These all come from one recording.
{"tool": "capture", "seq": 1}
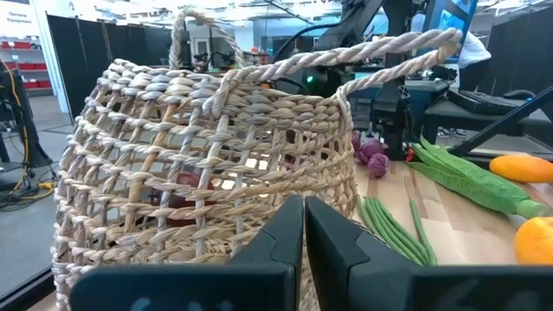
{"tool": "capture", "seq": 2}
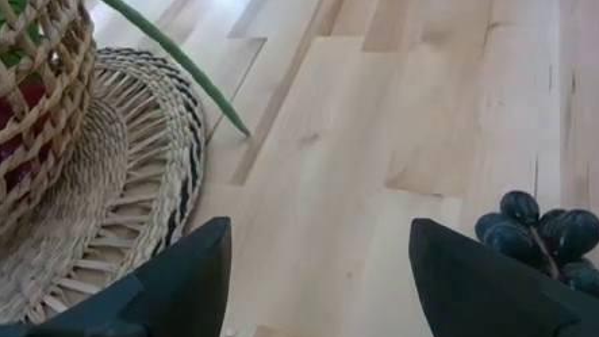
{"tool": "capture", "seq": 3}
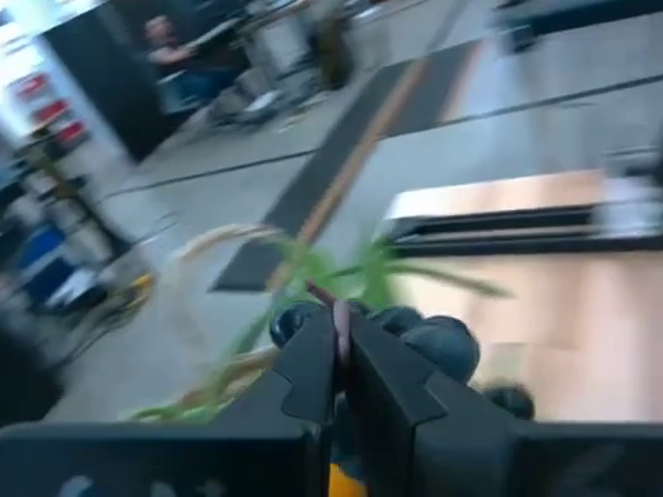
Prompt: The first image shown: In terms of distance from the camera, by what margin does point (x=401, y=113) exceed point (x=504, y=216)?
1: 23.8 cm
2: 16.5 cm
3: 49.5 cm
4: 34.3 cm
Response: 1

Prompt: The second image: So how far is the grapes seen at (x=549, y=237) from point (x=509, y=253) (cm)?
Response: 2.0 cm.

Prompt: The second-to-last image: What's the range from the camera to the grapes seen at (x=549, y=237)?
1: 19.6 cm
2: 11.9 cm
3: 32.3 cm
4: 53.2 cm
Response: 1

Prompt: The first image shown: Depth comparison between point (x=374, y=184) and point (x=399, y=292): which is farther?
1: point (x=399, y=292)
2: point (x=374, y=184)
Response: 2

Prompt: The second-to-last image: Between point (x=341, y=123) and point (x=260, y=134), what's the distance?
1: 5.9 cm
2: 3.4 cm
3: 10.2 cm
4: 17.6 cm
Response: 1

